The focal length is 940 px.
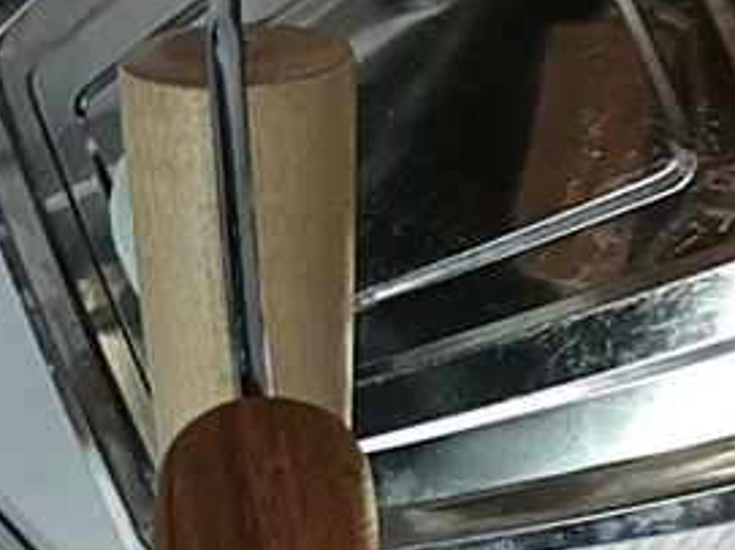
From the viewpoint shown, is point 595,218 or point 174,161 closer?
point 174,161

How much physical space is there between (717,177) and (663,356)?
0.05 meters

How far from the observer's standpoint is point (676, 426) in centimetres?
23.8

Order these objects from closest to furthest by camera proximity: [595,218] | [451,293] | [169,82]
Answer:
[169,82] → [595,218] → [451,293]

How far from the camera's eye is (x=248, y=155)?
139 mm

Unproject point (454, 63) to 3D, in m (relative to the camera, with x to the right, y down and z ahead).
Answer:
(0.024, -0.057, 0.248)

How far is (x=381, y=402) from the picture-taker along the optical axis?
0.29 m

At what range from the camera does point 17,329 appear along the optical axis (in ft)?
1.28

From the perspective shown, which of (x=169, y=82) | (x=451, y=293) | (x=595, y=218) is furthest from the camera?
(x=451, y=293)

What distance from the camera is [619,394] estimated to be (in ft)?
0.80

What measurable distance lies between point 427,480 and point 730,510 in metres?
0.10

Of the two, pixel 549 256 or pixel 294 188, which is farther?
pixel 549 256

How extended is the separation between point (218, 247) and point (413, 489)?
0.544ft

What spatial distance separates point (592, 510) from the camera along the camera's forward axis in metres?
0.26

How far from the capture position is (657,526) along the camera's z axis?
0.25 m

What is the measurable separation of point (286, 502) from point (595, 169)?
156 millimetres

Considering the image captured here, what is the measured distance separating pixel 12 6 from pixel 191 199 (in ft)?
0.80

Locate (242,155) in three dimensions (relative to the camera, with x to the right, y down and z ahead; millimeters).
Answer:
(-18, -18, 138)

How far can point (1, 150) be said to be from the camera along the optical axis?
1.190 feet

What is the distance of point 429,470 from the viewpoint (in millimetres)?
285

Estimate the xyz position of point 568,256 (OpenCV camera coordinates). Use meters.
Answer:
(0.053, -0.005, 0.244)

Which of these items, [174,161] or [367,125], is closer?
[174,161]

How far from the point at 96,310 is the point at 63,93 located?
0.278 feet
